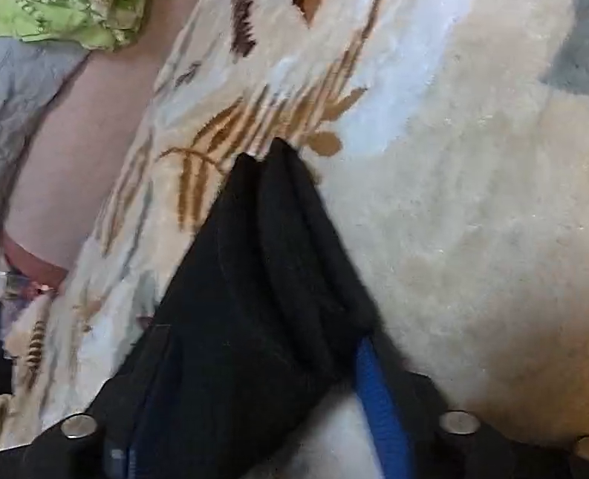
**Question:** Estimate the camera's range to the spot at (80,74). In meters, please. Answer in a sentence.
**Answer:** The distance from the camera to the spot at (80,74) is 0.623 m.

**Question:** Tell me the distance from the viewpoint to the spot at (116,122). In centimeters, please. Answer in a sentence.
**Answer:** The camera sees the spot at (116,122) at a depth of 66.9 cm.

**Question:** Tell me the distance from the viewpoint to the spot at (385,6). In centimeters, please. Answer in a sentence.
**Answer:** From the viewpoint of this photo, the spot at (385,6) is 14.9 cm away.

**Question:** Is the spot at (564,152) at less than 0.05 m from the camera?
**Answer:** no

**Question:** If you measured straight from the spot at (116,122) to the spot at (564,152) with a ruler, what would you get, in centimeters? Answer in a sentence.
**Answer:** The spot at (564,152) lies at a distance from the spot at (116,122) of about 69.3 cm.

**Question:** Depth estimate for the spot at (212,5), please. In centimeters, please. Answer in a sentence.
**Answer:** From the viewpoint of this photo, the spot at (212,5) is 45.1 cm away.

